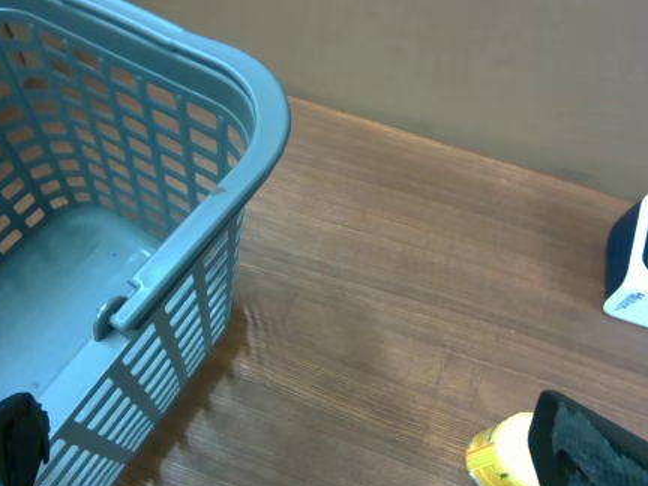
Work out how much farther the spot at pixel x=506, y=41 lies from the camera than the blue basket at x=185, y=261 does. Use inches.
12.8 in
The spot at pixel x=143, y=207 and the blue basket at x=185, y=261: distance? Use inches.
10.9 in
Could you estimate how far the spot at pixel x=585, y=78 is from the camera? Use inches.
21.5 in
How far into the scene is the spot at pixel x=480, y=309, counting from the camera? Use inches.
21.0 in
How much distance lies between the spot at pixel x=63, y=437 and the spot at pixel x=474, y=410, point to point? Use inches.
14.7 in
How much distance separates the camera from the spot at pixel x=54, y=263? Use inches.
18.8 in
